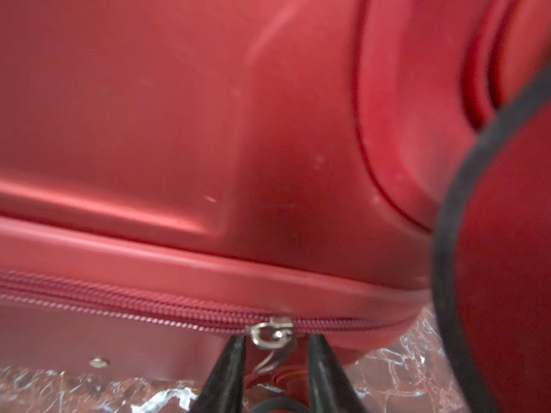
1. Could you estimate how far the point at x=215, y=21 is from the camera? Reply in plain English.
The z-distance from the camera to the point at x=215, y=21 is 0.041 metres.
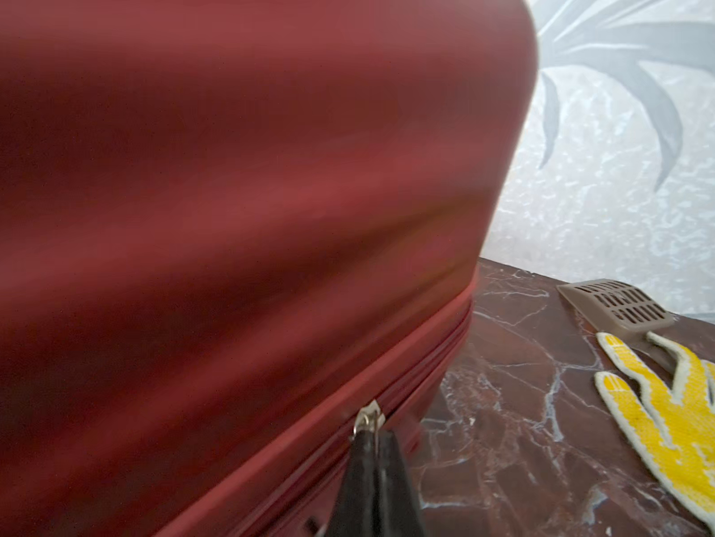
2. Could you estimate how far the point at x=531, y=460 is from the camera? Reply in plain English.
The z-distance from the camera to the point at x=531, y=460 is 0.227 metres.
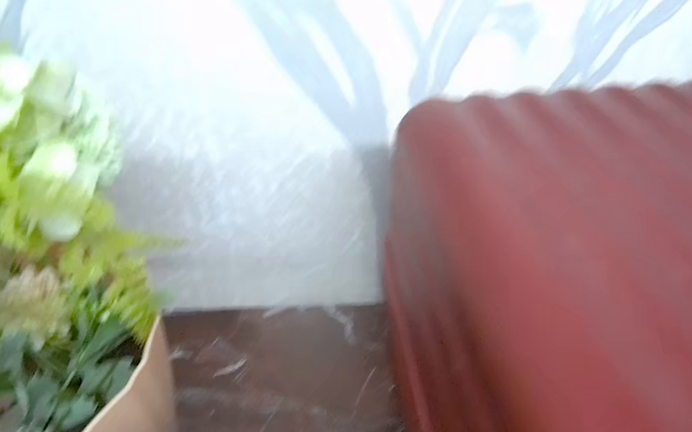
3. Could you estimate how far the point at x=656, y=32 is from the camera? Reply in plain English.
The z-distance from the camera to the point at x=656, y=32 is 0.463 metres.
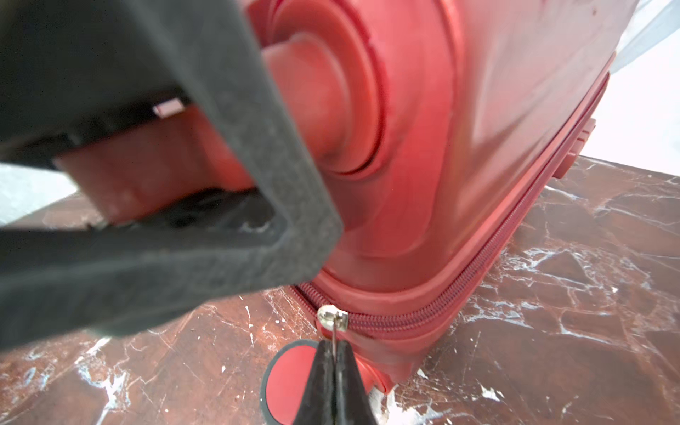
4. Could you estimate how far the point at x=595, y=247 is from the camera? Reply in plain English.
The z-distance from the camera to the point at x=595, y=247 is 0.264 metres.
